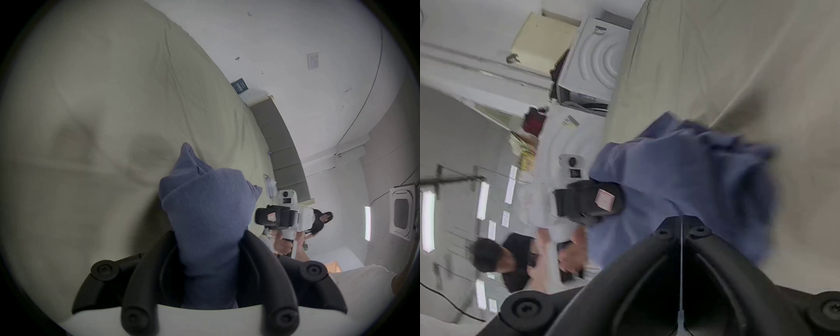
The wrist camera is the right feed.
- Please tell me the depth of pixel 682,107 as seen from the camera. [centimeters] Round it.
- 27 centimeters
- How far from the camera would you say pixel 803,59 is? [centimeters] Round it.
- 10 centimeters
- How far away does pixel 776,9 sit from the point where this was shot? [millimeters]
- 114 millimeters
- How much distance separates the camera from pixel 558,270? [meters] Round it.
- 0.35 meters
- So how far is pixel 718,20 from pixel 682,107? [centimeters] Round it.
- 12 centimeters
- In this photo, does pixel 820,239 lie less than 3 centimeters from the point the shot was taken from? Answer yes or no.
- No
